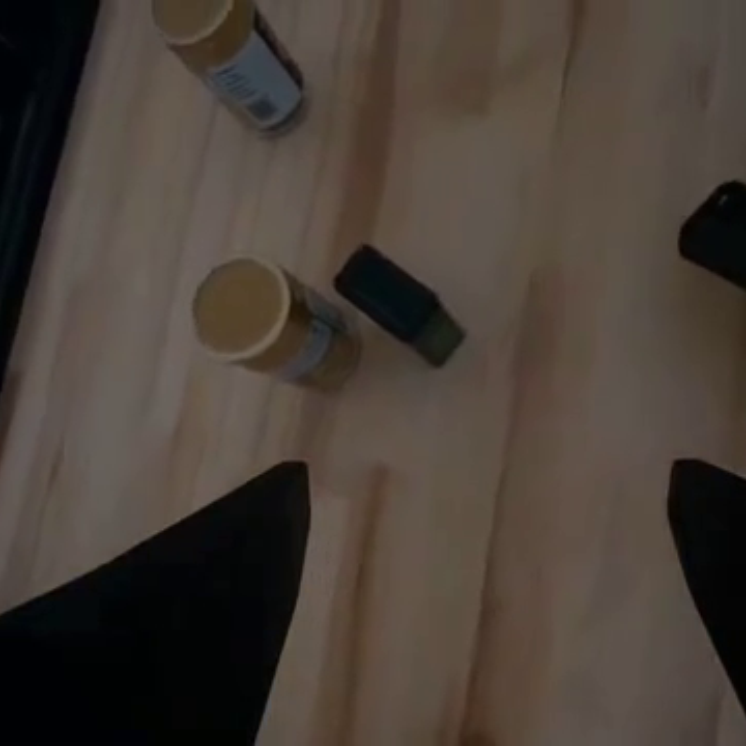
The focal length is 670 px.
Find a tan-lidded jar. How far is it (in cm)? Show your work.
Location: (274, 330)
Opposite edges: (263, 371), (292, 276)
Size in the image = √((292 - 263)² + (371 - 276)²) = 99 px
True size ≈ 5.3 cm
Depth = focal length · true size / size in the image = 670 · 5.3 / 99 = 35.9 cm
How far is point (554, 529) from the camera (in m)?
0.401
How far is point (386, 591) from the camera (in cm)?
41.9
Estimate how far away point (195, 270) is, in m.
0.488
